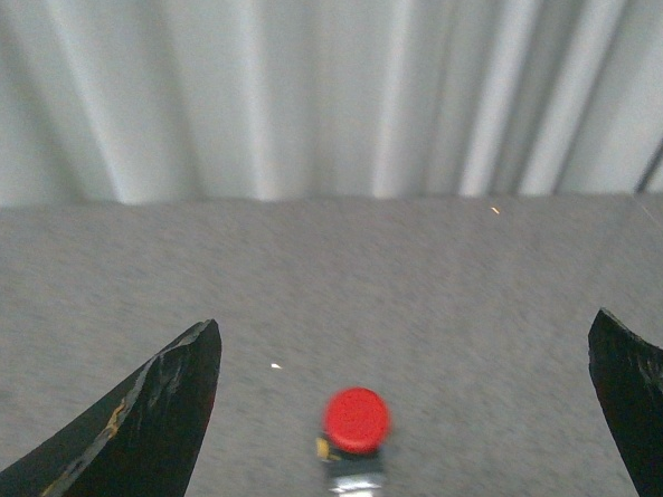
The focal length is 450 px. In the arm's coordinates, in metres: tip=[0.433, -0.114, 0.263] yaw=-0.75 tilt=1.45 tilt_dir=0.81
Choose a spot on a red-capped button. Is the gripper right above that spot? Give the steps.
Red-capped button: pixel (357, 437)
Going straight down, the gripper lands: below the image
Offset right in the image ≈ 0.001 m
Offset up in the image ≈ 0.060 m
Image right, in the arm's axes = (cos(yaw), sin(yaw)) = (cos(-0.75), sin(-0.75)) = (0.732, -0.682)
Image up, in the arm's axes = (-sin(yaw), cos(yaw)) = (0.682, 0.732)
Move = offset right × image right + offset up × image up = 0.001 × (0.732, -0.682) + 0.060 × (0.682, 0.732) = (0.042, 0.043) m
Target = tip + move = (0.433, -0.114) + (0.042, 0.043) = (0.475, -0.071) m
Length of the move = √(0.042² + 0.043²) = 0.060 m
Lined up (within 0.02 m)? 0.060 ≥ 0.02, so no
